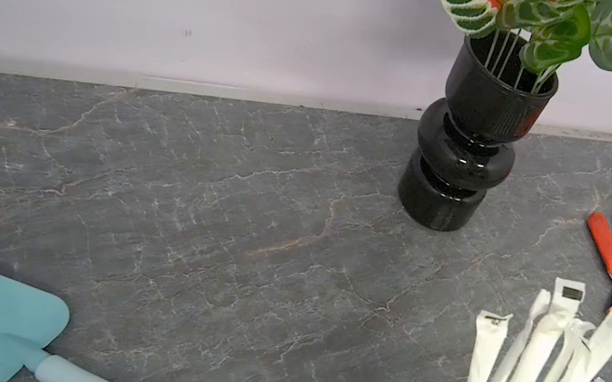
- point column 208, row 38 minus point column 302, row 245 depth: 4 in
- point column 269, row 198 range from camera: 19 in
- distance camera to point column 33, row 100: 20 in
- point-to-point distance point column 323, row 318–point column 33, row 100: 13 in
